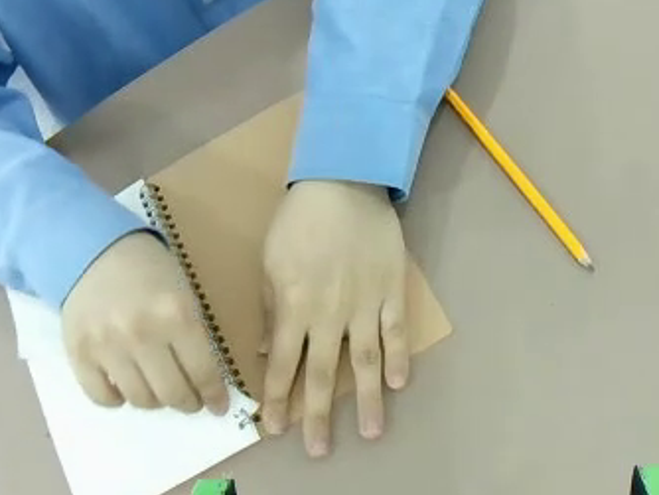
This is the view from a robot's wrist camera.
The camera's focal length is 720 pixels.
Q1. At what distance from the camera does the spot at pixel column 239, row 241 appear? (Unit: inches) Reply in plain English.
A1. The camera is separated from the spot at pixel column 239, row 241 by 19.1 inches.

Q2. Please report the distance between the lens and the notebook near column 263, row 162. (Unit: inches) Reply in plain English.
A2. The distance from the camera to the notebook near column 263, row 162 is 19.7 inches.

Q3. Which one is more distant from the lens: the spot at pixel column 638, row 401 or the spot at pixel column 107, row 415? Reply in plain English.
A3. Between the spot at pixel column 638, row 401 and the spot at pixel column 107, row 415, the more distant from the lens is the spot at pixel column 107, row 415.

